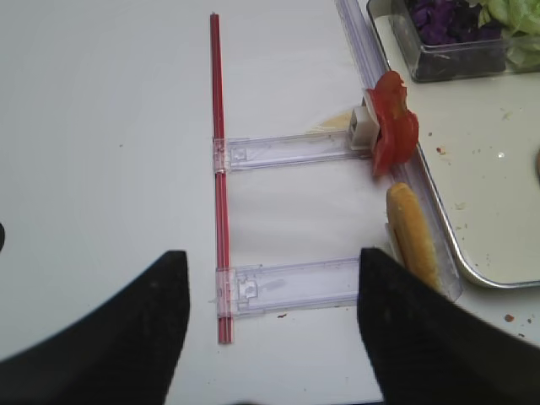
range to the thin red strip from gripper tips: 25.6 cm
